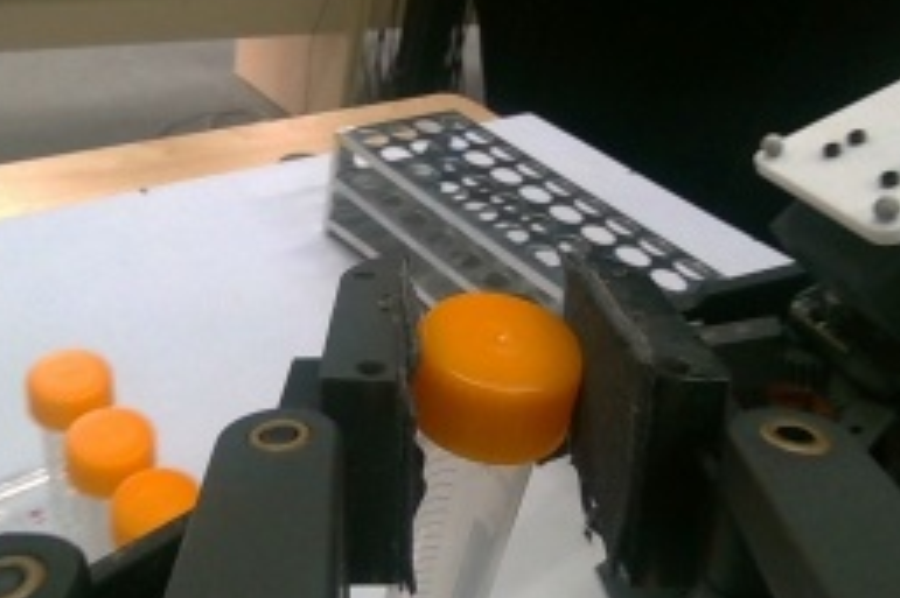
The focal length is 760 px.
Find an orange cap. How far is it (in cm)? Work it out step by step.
Location: (155, 498)
Edge pixels: (112, 519), (192, 476)
Apparent size = √((192 − 112)² + (519 − 476)²) = 91 px
Physical size ≈ 1.9 cm
Depth = focal length × physical size / apparent size = 760 × 1.9 / 91 = 15.9 cm
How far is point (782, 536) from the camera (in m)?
0.06
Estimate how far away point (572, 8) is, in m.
1.42
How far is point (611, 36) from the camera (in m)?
1.36
